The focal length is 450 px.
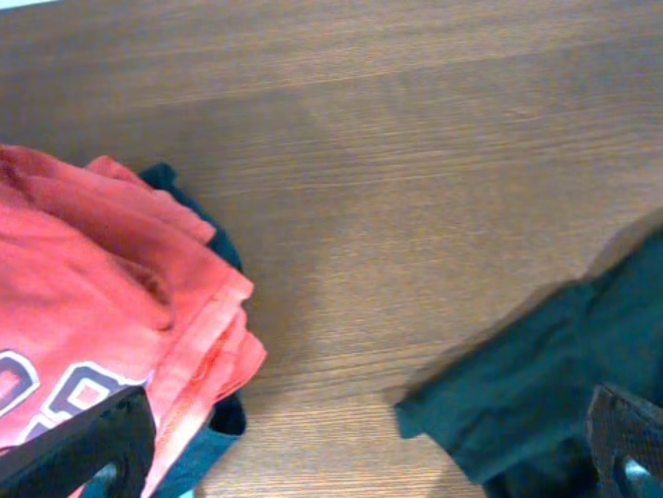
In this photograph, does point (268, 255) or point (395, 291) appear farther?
point (268, 255)

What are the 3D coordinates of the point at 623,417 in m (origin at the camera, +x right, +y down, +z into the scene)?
(0.054, 0.031, 0.078)

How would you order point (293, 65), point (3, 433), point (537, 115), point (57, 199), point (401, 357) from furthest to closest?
point (293, 65) > point (537, 115) > point (401, 357) > point (57, 199) > point (3, 433)

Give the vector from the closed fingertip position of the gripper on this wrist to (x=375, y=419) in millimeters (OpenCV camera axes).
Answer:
(24, 92, 234)

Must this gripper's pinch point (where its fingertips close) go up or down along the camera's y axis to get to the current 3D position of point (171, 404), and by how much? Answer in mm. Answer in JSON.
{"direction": "down", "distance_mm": 54}

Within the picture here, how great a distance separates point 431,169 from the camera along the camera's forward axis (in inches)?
14.53

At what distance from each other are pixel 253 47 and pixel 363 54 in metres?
0.11

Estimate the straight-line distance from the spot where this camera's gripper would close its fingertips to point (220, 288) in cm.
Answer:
20.1

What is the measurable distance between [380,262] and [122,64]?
0.33 metres

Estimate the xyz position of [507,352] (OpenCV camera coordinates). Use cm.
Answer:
(12.9, 7.6, 31.8)

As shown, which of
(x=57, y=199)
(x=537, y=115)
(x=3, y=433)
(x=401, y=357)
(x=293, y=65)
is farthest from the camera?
(x=293, y=65)

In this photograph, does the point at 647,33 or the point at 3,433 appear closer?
the point at 3,433

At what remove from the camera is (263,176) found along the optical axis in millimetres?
398

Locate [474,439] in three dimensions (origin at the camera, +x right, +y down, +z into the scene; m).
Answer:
(0.102, 0.135, 0.309)

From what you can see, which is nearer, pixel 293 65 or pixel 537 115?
pixel 537 115

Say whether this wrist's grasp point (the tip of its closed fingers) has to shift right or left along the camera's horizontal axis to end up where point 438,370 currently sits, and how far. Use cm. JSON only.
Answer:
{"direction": "right", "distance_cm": 7.2}

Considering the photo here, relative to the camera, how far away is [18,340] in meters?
0.24

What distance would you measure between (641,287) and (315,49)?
1.126ft

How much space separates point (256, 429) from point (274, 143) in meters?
0.24

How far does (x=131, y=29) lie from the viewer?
47.0 cm

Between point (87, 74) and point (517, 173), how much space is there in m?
0.42

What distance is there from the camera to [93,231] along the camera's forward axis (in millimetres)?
264

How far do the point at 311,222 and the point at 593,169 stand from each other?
0.765ft

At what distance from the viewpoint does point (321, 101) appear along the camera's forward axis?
1.332ft

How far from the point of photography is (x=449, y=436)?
1.028ft

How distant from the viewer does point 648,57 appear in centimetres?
35.6

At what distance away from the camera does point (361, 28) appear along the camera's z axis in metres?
0.42
